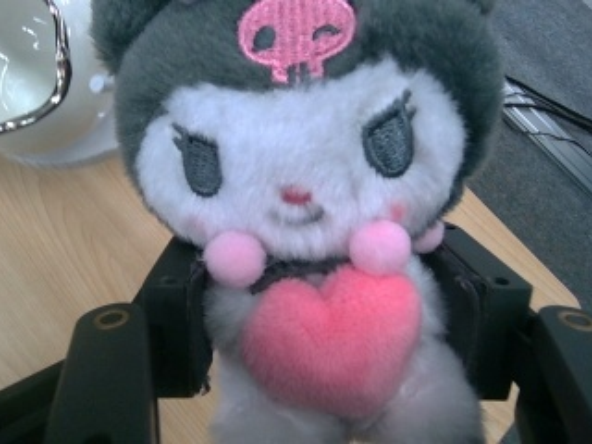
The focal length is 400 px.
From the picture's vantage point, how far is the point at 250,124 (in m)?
0.069

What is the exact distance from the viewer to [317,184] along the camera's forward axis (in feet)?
0.235

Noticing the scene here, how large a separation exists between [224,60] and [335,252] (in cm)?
3.9

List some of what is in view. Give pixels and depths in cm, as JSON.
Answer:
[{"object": "small plush doll", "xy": [306, 185], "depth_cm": 7.2}]

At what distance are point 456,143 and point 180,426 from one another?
29.9 cm

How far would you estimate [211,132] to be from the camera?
70 millimetres

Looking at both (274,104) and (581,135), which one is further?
(581,135)

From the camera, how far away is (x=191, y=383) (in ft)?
0.248

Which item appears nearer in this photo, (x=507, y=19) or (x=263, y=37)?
(x=263, y=37)

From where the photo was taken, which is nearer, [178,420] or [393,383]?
[393,383]

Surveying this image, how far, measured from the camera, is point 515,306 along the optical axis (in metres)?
0.074

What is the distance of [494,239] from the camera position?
368mm

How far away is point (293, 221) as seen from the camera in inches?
2.93

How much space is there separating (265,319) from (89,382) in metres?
0.031

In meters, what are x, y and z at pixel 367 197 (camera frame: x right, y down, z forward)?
(0.013, -0.004, 0.073)

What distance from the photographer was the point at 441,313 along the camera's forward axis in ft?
0.277

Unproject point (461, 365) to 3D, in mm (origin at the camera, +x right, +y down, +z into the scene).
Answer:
(32, 28, 79)

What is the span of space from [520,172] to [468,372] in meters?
1.181
